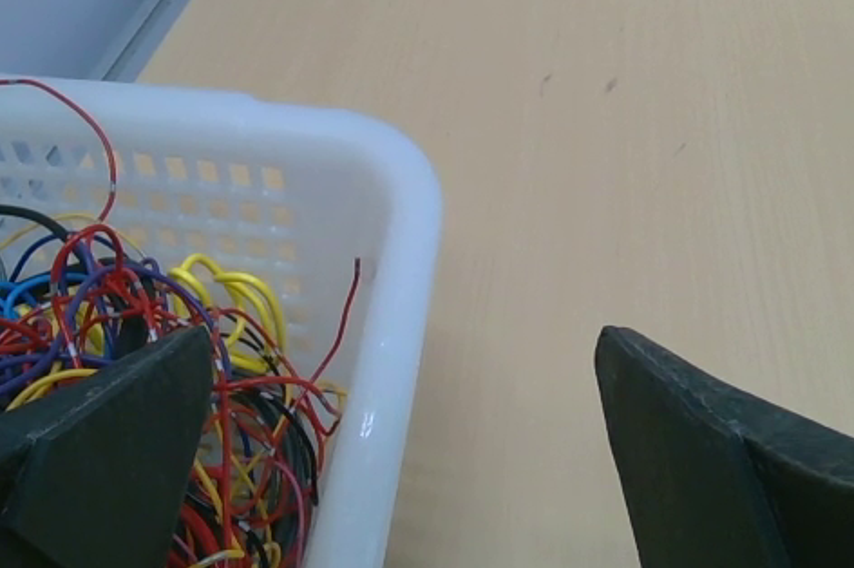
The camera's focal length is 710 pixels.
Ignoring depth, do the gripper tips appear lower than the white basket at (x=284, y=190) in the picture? Yes.
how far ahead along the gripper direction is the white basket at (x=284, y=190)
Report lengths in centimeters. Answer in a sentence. Projected onto the approach axis, the distance from the fingertips to the white basket at (x=284, y=190) comes to 6.4 cm.
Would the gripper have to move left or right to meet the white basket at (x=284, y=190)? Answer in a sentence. From the hand's current position, the white basket at (x=284, y=190) is to the left.
